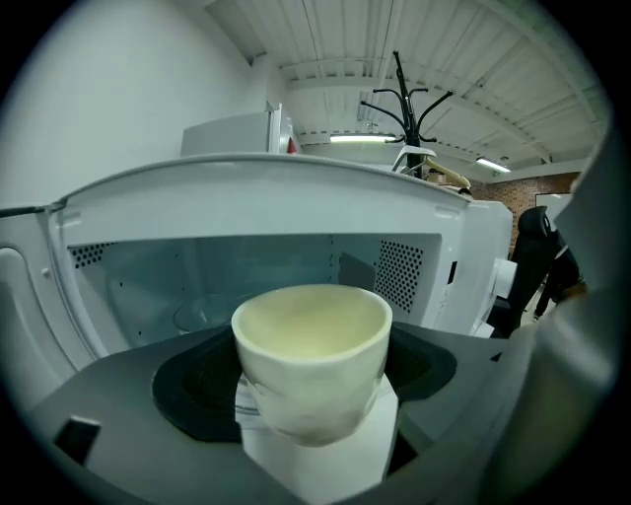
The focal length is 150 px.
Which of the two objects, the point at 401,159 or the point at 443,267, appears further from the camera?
the point at 401,159

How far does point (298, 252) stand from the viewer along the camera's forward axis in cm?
33.6

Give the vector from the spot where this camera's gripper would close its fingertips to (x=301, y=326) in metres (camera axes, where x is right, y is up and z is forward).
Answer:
(-0.018, -0.009, 0.003)

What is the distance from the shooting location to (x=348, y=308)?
108 mm

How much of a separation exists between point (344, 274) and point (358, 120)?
3.34 metres

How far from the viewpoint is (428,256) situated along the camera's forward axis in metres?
0.11

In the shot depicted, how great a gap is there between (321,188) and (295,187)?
1.2 centimetres

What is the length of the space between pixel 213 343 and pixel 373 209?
11.1 centimetres

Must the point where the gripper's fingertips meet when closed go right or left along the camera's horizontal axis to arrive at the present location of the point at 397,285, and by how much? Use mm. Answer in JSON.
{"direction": "right", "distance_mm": 81}

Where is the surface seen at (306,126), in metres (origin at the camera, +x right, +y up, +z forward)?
(-0.155, 2.602, 2.605)

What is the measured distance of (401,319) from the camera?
132 millimetres

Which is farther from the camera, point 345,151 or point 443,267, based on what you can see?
point 345,151

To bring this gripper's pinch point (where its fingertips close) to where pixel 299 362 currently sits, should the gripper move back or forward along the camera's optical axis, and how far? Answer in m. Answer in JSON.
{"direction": "back", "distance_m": 0.056}

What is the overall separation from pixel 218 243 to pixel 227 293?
11.7 cm

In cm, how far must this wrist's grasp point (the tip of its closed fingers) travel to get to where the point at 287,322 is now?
2.9

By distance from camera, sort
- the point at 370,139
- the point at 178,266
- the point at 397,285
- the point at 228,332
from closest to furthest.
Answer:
the point at 228,332, the point at 397,285, the point at 178,266, the point at 370,139

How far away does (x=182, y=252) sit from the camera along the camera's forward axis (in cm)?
22.3

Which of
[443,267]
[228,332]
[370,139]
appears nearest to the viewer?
[228,332]

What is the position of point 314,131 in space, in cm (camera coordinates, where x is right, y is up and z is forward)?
(1.2, 264.4, 280.4)

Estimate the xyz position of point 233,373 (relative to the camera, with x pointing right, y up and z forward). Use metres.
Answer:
(-0.050, -0.077, 0.071)

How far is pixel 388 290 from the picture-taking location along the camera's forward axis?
0.15m

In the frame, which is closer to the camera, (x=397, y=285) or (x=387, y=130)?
(x=397, y=285)

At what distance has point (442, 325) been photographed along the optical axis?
0.390 feet

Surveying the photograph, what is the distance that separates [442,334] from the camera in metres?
0.06

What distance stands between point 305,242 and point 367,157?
3.71m

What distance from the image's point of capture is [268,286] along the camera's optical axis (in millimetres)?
333

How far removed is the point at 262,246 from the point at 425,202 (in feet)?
0.98
